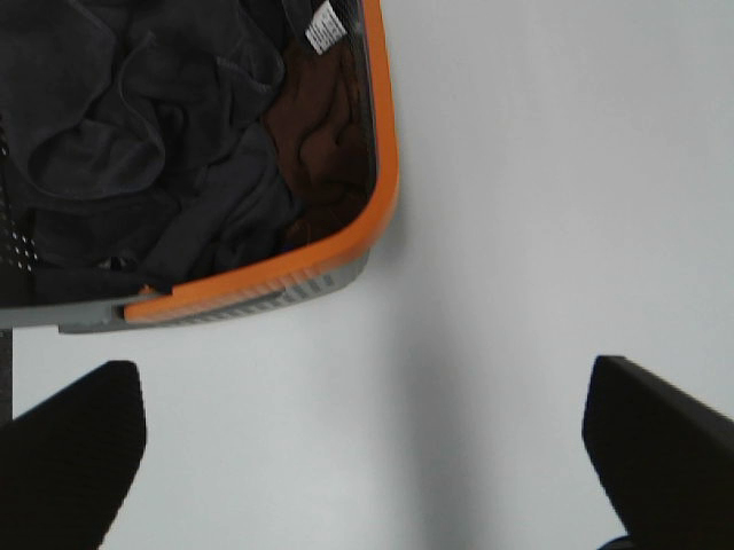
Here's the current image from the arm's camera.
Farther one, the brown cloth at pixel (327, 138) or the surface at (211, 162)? surface at (211, 162)
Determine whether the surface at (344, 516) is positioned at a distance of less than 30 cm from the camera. No.
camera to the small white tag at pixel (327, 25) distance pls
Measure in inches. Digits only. 15.9
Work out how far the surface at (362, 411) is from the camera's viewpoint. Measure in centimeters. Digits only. 43.9
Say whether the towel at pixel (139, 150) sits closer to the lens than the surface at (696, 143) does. Yes.
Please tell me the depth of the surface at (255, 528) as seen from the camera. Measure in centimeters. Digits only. 42.3
